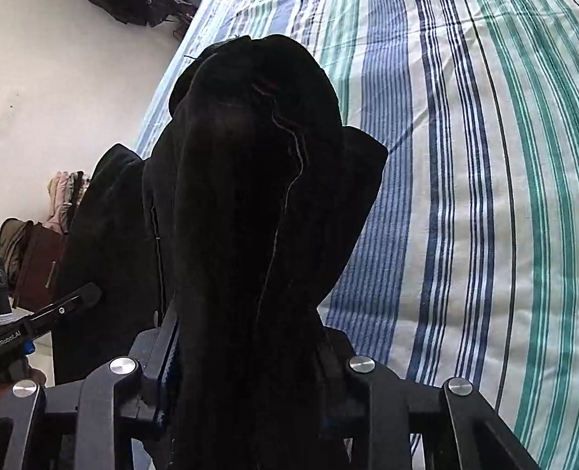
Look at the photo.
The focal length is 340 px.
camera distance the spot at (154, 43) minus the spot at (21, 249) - 0.729 meters
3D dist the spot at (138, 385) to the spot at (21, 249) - 1.811 meters
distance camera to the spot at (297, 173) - 0.097 meters
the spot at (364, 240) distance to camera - 0.204 meters
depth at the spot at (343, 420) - 0.069 meters
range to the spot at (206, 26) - 0.689 meters
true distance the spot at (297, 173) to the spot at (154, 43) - 2.586 meters
